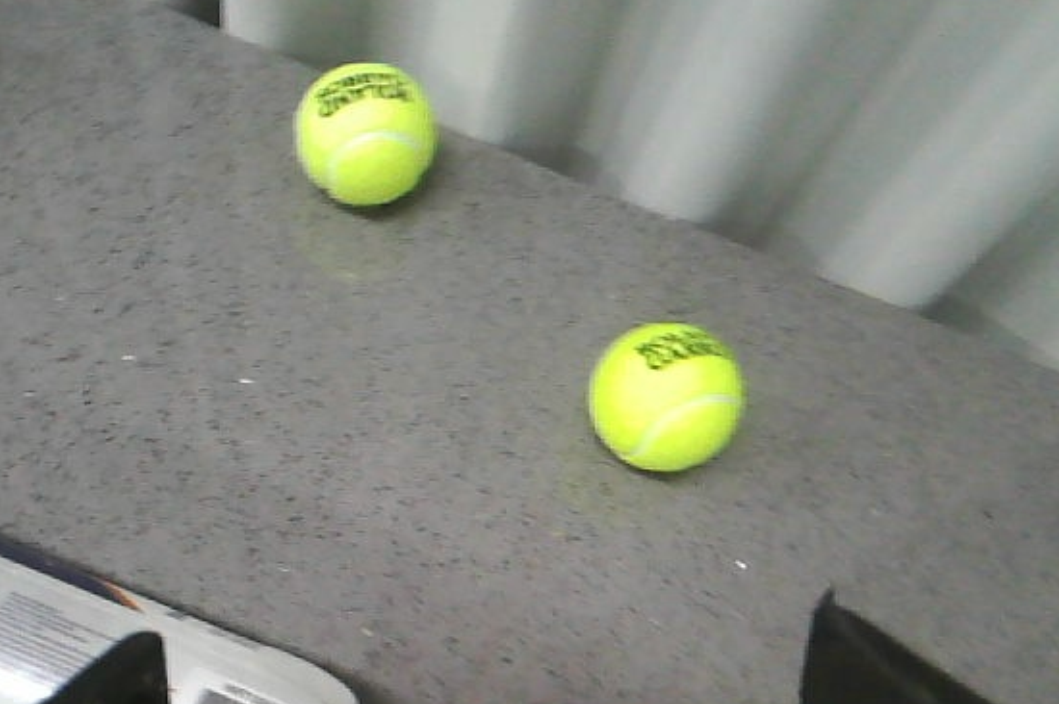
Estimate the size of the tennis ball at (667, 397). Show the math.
Real span: about 6.6 cm
Edges: (590, 397), (742, 397)
Span in pixels = 742 - 590 = 152 px
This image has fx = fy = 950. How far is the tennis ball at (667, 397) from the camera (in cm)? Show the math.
Depth = focal length * real span / span in pixels = 950 * 6.6 / 152 = 41.2 cm
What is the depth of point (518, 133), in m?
0.538
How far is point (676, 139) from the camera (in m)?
0.510
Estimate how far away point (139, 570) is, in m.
0.388
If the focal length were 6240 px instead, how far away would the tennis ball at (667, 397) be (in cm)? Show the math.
Depth = focal length * real span / span in pixels = 6240 * 6.6 / 152 = 270.9 cm
